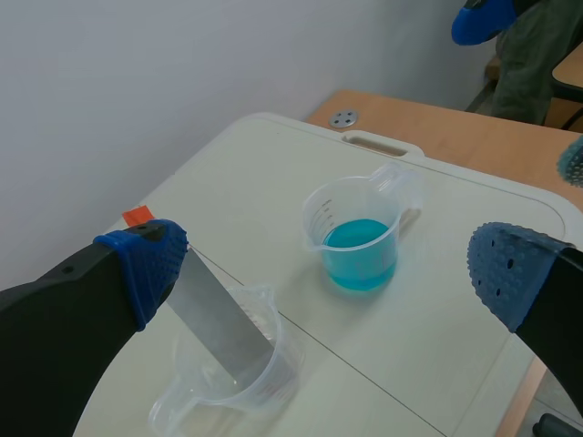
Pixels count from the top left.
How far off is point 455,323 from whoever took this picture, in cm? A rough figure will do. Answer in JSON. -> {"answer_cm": 32}
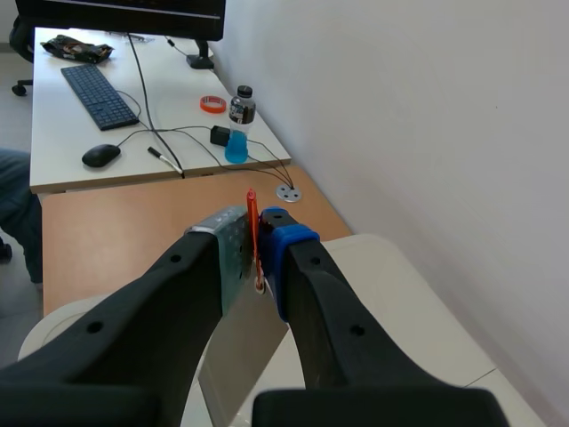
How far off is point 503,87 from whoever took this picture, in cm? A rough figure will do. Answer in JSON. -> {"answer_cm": 54}
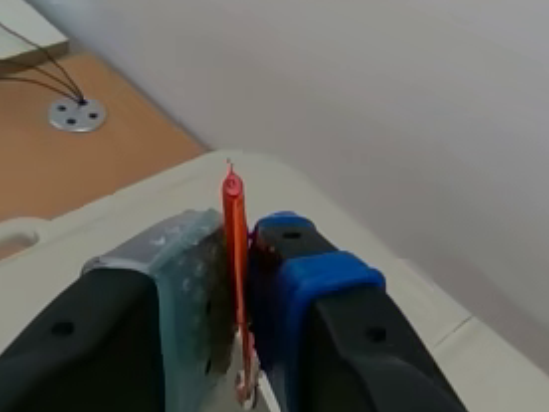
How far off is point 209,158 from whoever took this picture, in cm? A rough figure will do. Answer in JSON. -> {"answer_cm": 68}
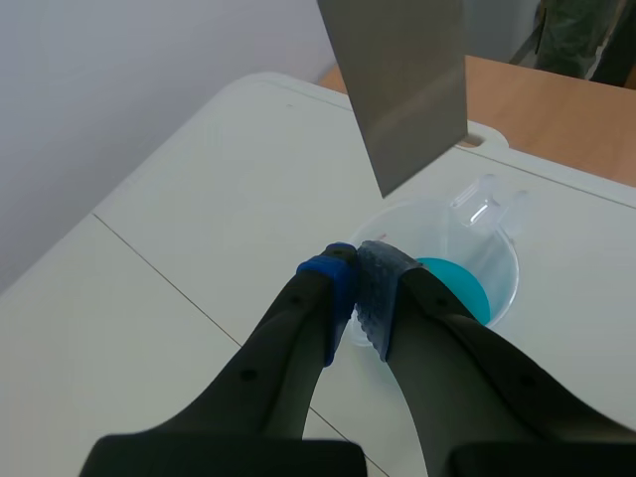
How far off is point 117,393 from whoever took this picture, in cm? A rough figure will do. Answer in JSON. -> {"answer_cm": 32}
